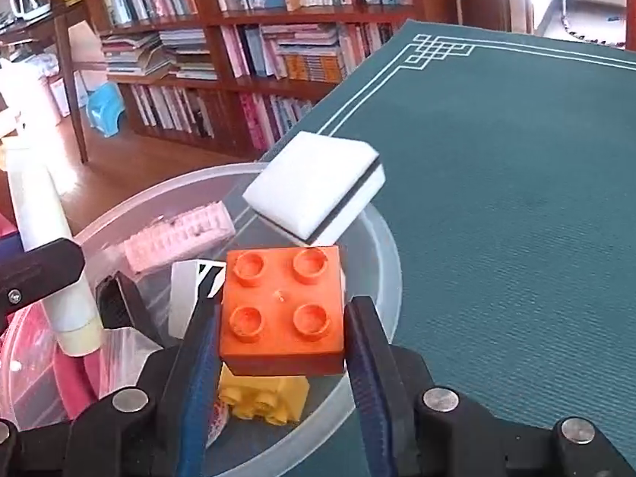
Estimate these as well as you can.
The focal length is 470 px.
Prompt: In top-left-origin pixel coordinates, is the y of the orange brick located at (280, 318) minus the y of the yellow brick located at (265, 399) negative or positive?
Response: negative

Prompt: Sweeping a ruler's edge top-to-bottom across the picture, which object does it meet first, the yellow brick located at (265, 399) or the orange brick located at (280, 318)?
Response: the orange brick

